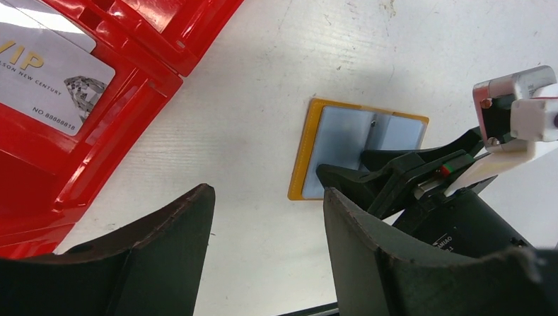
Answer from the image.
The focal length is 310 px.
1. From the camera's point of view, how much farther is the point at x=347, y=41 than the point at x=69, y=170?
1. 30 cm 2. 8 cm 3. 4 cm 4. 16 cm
2. 8 cm
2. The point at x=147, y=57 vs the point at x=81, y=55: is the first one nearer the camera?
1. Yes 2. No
1. Yes
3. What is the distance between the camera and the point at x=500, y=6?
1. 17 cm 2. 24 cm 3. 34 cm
3. 34 cm
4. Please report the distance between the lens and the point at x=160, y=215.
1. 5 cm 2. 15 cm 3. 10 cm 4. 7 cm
3. 10 cm
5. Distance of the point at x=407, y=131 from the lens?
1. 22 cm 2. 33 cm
2. 33 cm
